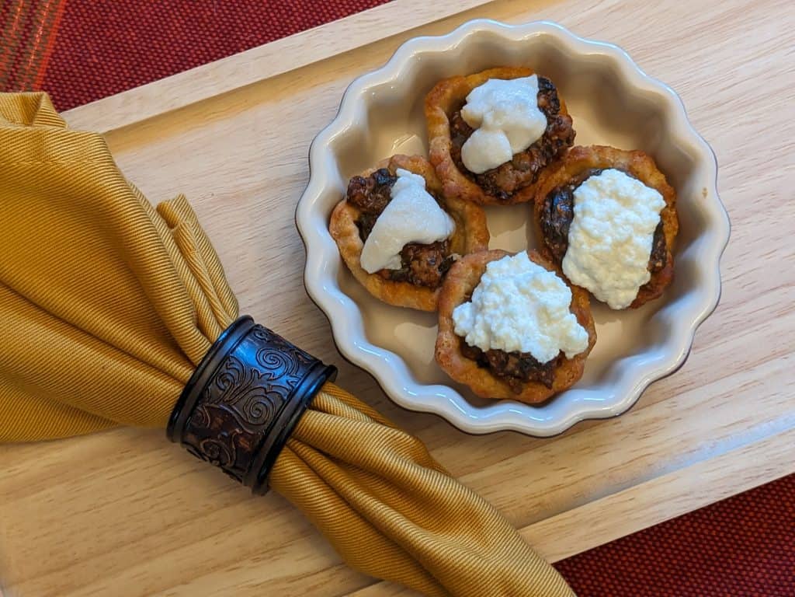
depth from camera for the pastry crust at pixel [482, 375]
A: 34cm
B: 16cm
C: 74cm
A
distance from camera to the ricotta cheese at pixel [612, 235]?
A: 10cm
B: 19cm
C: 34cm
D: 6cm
C
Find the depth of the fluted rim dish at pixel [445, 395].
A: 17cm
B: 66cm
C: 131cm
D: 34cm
D
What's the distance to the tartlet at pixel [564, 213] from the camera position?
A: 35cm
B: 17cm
A
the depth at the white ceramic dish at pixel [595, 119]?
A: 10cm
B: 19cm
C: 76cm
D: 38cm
D
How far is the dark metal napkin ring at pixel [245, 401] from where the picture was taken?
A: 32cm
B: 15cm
A
